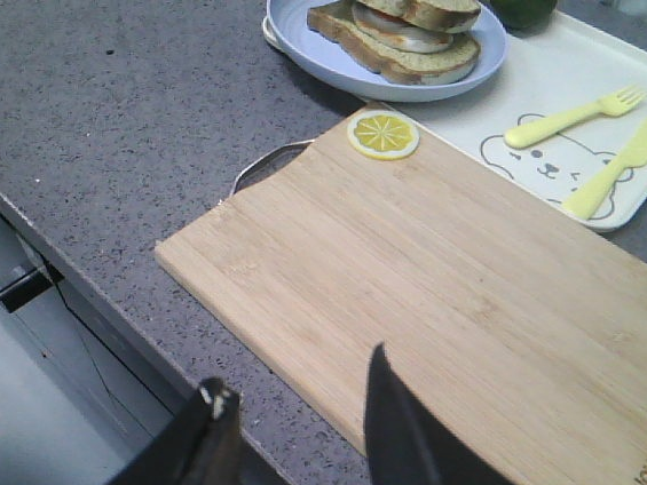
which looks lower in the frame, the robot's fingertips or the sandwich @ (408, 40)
The robot's fingertips are lower in the frame.
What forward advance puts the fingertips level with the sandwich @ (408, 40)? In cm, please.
Close to 43.1 centimetres.
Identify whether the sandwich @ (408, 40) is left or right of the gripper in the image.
Right, no doubt.
